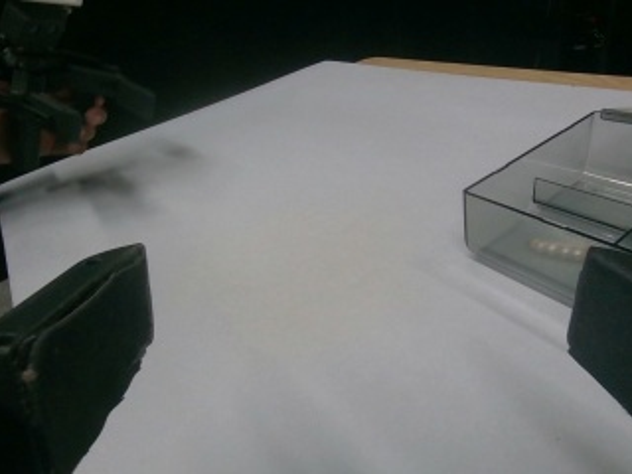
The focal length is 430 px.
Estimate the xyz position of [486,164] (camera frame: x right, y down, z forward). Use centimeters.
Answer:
(12.9, -5.4, 32.3)

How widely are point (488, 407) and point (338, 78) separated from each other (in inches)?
20.42

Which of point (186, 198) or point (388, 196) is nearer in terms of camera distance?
point (388, 196)

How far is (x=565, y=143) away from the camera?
250 mm

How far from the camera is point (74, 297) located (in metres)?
0.07

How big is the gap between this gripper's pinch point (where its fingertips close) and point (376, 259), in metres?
0.15

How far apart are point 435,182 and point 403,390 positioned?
0.18 meters

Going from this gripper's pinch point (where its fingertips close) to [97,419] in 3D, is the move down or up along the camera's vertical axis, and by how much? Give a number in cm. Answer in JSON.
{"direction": "down", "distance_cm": 2.4}

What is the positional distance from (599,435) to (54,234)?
39.7cm

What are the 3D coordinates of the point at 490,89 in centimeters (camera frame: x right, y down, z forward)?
(18.5, -15.6, 45.3)

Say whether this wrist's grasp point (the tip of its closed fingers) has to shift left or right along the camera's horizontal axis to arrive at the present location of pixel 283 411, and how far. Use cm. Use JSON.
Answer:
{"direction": "left", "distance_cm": 2.3}

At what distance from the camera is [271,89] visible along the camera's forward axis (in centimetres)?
61.3

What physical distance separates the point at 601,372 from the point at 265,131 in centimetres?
43.3

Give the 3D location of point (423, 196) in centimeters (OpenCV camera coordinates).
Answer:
(7.6, -2.9, 30.4)

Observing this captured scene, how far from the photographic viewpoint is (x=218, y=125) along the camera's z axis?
0.53m

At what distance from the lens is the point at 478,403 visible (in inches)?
6.70

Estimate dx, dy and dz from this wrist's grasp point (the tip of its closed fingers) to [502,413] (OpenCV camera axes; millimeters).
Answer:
(63, 62, 52)

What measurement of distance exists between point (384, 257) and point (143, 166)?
315mm

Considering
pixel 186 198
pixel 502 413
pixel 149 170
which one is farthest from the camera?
pixel 149 170

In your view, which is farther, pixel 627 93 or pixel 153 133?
pixel 153 133

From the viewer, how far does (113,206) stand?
391 millimetres

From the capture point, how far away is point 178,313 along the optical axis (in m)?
0.25

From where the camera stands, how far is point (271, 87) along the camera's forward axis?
2.055 ft

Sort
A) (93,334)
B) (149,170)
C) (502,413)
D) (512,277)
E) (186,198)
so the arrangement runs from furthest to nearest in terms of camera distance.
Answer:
(149,170) → (186,198) → (512,277) → (502,413) → (93,334)

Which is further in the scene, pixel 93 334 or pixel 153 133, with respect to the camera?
pixel 153 133

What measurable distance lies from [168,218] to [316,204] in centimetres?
12.5

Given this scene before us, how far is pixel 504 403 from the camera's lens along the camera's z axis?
0.17m
